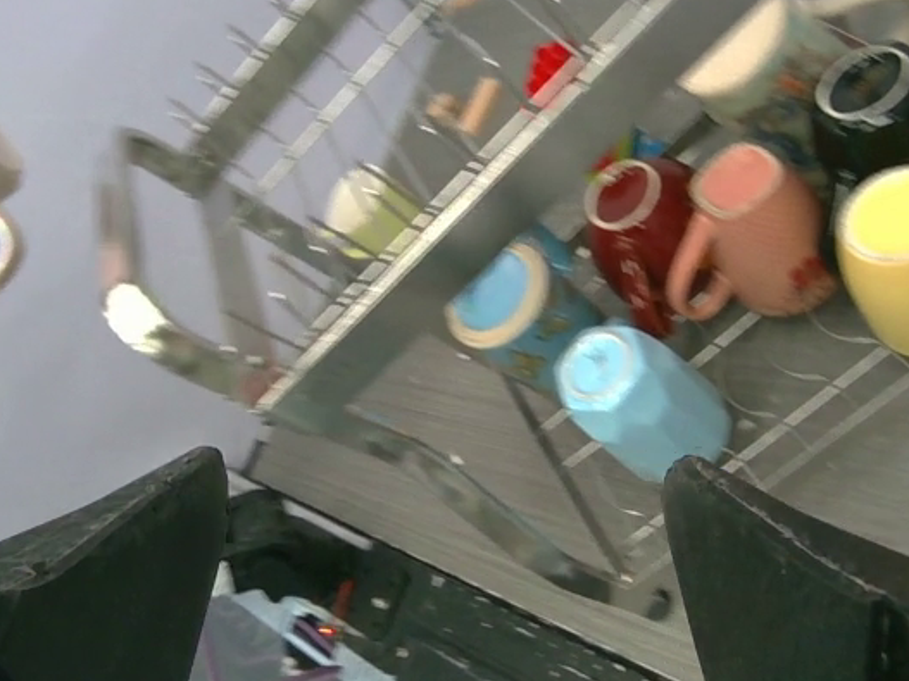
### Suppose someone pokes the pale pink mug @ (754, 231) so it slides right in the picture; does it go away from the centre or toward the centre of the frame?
away from the centre

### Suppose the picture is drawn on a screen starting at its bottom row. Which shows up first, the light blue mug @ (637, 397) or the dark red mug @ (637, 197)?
the light blue mug

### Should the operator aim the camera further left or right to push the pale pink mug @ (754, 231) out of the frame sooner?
left

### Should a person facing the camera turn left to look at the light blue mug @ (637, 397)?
yes

